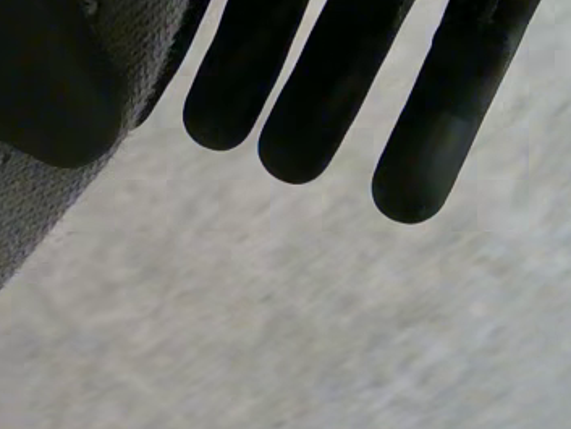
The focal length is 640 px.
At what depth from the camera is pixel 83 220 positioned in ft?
1.959

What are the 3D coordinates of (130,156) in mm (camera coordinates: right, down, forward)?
(-148, -55, 594)

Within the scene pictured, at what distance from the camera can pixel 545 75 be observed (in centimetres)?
61.1

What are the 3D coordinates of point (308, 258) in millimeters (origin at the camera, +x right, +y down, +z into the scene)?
(21, 42, 629)

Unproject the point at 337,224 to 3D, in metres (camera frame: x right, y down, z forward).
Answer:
(0.048, 0.009, 0.626)

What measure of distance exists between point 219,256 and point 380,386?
0.210m

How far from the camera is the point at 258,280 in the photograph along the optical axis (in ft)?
2.057

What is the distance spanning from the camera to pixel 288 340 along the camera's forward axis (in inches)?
25.20

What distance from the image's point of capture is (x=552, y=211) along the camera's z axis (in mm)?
640

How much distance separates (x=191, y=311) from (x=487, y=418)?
32.0cm

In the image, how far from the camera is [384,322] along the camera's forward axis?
64.7 centimetres

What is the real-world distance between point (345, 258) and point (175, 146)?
0.196 m

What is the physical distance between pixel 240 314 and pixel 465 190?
246 mm

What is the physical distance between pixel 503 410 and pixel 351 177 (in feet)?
0.940

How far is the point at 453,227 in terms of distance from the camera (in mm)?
634

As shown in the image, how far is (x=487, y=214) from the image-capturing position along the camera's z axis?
2.079ft

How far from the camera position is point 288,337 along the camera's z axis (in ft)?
2.097

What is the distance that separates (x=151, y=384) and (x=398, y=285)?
0.263m
